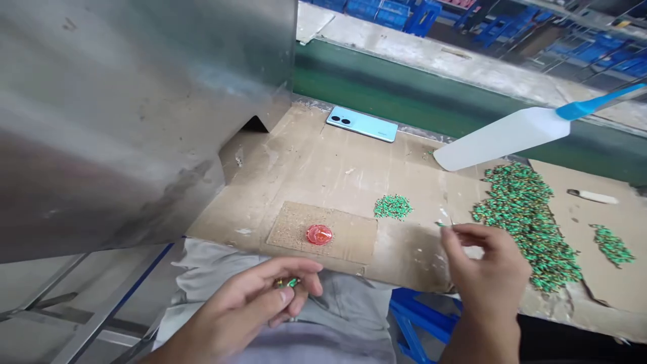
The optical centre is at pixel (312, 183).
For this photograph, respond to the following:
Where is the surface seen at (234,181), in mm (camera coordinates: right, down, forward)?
(-132, -4, 266)

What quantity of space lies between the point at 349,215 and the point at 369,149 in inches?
7.53

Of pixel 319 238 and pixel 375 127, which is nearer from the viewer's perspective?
pixel 319 238

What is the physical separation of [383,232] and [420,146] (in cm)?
28.1

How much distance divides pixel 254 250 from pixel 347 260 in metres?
0.136

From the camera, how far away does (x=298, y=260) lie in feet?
0.529

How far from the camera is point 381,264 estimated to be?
0.781 feet

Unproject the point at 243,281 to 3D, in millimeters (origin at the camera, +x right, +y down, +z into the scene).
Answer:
(-63, 116, 141)

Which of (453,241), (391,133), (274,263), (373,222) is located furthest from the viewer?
(391,133)

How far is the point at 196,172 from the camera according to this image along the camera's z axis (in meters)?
0.181

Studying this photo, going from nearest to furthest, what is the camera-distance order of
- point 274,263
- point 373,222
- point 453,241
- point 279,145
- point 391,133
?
1. point 274,263
2. point 453,241
3. point 373,222
4. point 279,145
5. point 391,133

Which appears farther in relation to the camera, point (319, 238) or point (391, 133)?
point (391, 133)

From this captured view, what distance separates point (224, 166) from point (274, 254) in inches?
8.10

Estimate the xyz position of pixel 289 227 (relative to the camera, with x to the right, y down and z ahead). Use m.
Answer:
(-0.036, 0.088, 0.239)

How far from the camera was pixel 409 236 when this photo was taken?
26.6 cm

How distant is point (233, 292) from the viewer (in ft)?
0.443

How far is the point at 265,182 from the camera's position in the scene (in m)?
0.272

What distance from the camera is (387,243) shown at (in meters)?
0.254

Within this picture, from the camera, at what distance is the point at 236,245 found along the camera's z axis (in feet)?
0.731

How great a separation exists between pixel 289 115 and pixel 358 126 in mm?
157

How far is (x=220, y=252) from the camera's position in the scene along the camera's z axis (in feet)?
0.916

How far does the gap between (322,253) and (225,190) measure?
0.650ft
